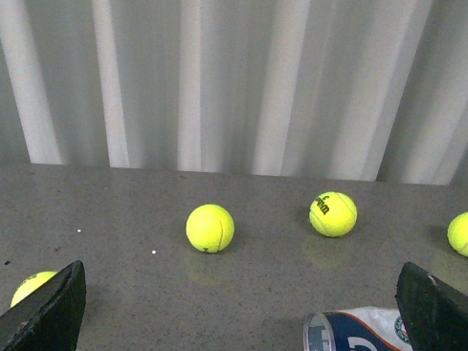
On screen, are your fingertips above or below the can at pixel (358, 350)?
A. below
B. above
B
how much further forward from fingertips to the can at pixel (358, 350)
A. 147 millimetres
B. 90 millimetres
A
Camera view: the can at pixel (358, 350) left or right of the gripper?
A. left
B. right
B
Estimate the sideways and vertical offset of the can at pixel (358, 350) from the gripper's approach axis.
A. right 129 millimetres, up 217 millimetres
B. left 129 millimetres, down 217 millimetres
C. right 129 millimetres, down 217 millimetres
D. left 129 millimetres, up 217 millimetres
C
